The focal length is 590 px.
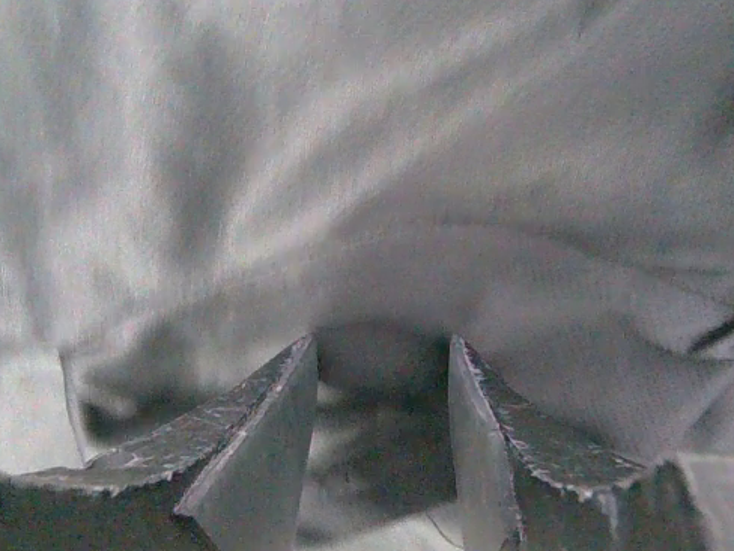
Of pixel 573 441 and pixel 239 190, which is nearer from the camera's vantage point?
pixel 573 441

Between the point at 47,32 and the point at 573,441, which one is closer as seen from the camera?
the point at 573,441

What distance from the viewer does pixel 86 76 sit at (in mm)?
140

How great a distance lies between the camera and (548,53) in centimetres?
12.0

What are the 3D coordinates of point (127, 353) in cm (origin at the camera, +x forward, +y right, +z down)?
(16.5, -6.6, 2.1)

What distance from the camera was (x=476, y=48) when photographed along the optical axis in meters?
0.122

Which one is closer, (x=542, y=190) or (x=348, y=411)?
(x=542, y=190)

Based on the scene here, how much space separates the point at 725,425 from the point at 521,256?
7.1 cm

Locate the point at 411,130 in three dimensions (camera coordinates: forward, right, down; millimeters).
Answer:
(130, 10, -32)

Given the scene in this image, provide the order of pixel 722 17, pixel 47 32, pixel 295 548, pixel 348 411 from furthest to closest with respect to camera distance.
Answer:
pixel 295 548
pixel 348 411
pixel 47 32
pixel 722 17

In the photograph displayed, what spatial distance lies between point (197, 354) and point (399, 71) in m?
0.092

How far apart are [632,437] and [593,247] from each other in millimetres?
51

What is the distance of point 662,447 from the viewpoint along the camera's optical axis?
145 millimetres

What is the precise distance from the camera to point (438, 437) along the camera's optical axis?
159mm

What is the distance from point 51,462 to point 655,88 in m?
0.204

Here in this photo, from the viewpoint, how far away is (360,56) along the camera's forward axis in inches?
4.99

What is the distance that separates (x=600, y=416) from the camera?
0.145 metres

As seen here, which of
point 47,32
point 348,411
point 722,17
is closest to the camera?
point 722,17

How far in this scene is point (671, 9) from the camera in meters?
0.113

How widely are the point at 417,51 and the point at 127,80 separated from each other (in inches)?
2.62

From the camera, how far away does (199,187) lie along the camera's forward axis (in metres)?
0.144

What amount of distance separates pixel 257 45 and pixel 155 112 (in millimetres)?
29

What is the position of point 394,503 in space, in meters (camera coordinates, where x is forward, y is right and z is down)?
(0.168, 0.008, 0.065)
